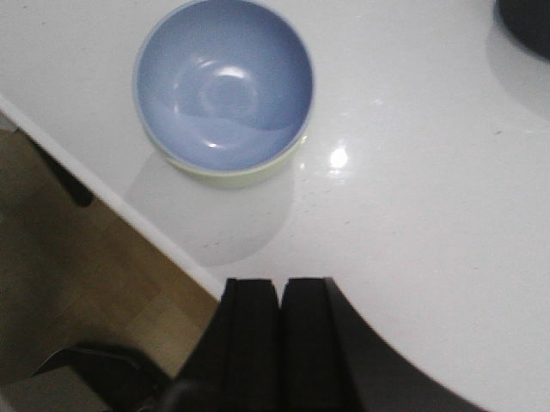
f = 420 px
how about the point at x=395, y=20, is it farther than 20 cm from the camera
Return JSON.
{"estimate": true}
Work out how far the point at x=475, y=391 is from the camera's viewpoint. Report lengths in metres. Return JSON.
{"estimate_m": 0.293}
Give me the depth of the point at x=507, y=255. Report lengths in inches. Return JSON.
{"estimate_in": 13.3}
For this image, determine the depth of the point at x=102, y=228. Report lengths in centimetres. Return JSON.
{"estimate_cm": 114.4}
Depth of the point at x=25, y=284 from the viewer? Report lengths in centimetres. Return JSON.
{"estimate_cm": 107.1}
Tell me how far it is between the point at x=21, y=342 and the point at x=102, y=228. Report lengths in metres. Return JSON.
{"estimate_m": 0.321}
